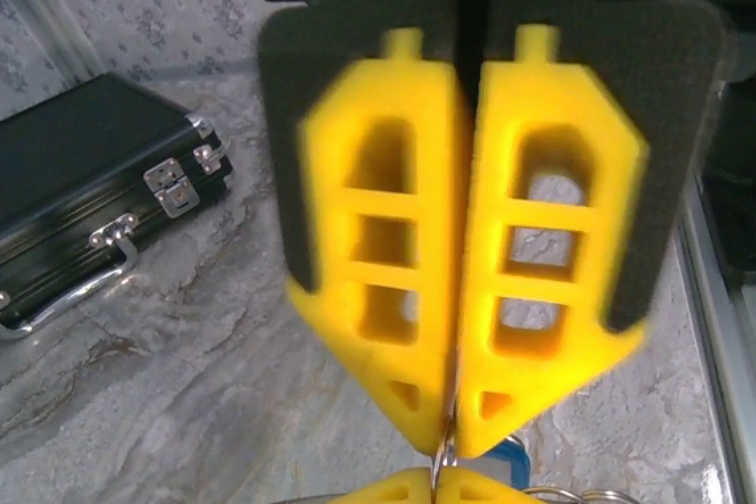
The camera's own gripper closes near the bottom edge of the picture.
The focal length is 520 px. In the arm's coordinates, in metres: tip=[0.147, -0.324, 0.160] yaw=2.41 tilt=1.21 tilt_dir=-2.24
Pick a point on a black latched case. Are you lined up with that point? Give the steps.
Black latched case: at (96, 169)
Spot straight below the gripper: (430, 499)
Error right in the picture ≈ -0.249 m
Error up in the picture ≈ 0.276 m
Picture right, in the arm's axes = (cos(yaw), sin(yaw)) = (cos(2.41), sin(2.41)) = (-0.744, 0.668)
Picture up, in the arm's axes = (-sin(yaw), cos(yaw)) = (-0.668, -0.744)
Move = error right × picture right + error up × picture up = -0.249 × (-0.744, 0.668) + 0.276 × (-0.668, -0.744) = (0.001, -0.372) m
New position = tip + move = (0.147, -0.324) + (0.001, -0.372) = (0.148, -0.696) m
Length of the move = √(0.001² + (-0.372)²) = 0.372 m
Lined up (within 0.02 m)? 0.372 ≥ 0.02, so no
